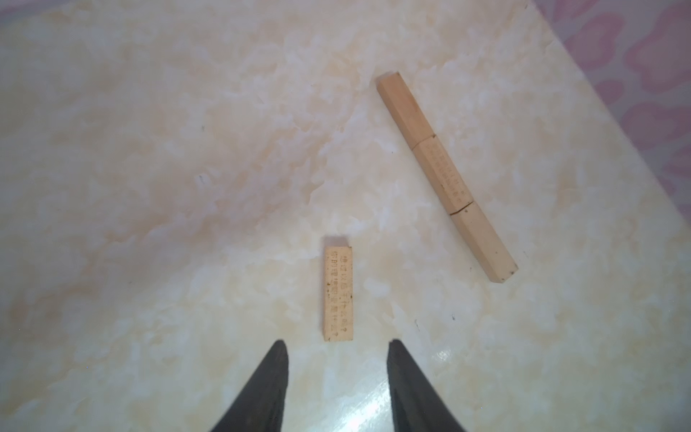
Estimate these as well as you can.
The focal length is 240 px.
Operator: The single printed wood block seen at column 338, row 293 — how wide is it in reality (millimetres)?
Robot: It's about 26 millimetres across.
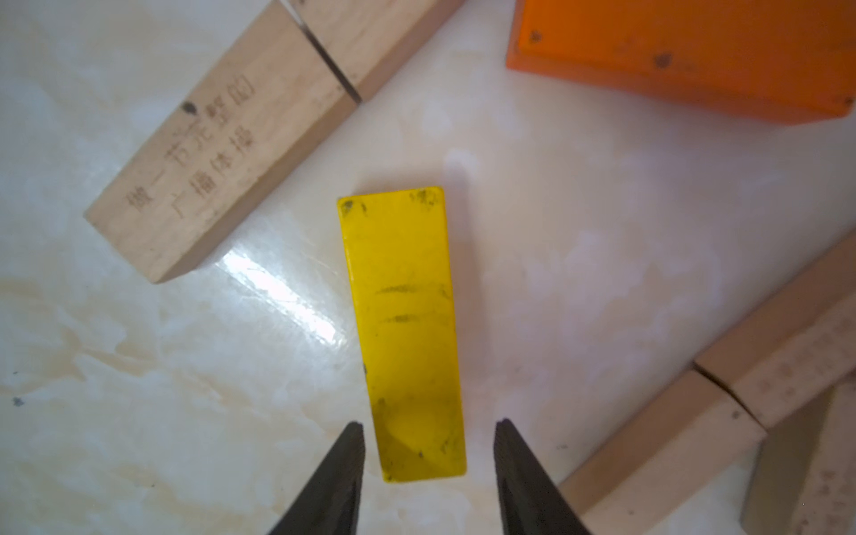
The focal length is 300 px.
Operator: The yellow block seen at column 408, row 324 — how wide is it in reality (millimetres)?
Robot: It's about 28 millimetres across.
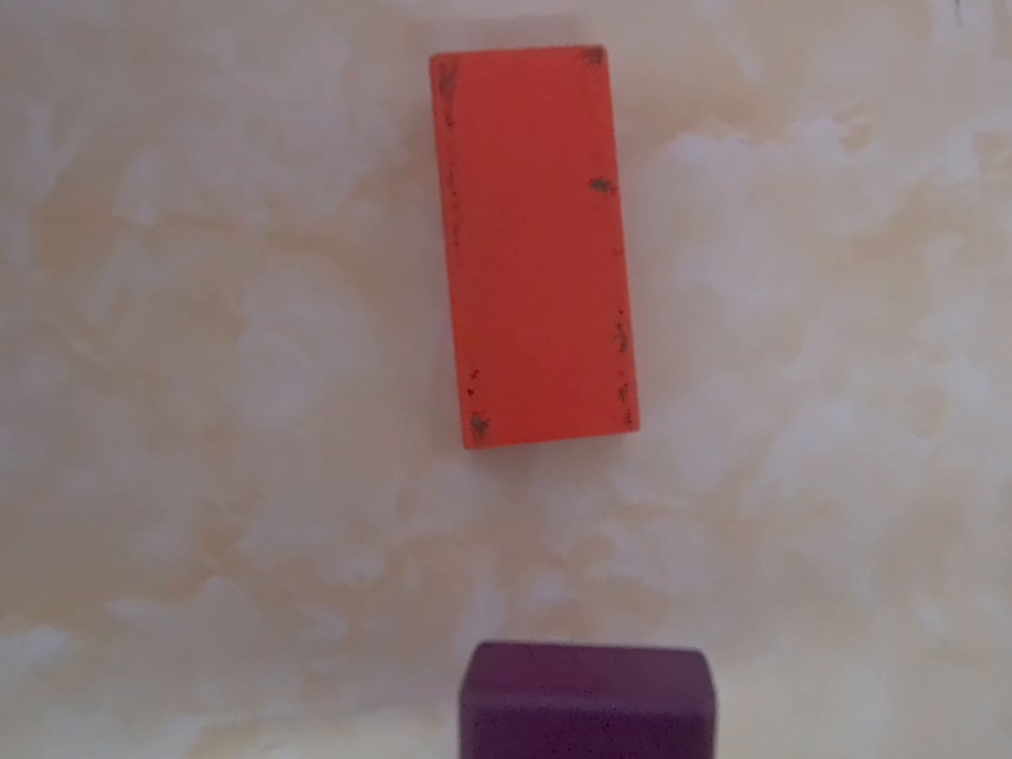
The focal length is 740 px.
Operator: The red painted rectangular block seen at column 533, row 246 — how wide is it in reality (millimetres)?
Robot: It's about 29 millimetres across.
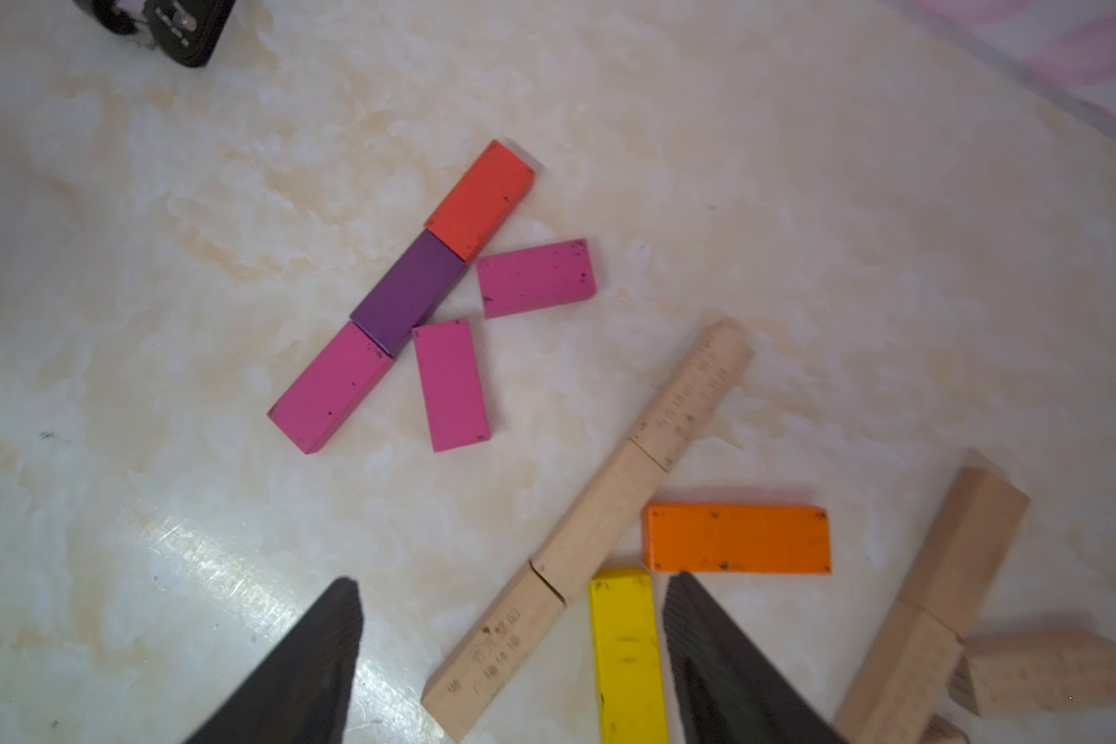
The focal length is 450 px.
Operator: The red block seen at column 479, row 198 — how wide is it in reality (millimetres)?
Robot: It's about 32 millimetres across.
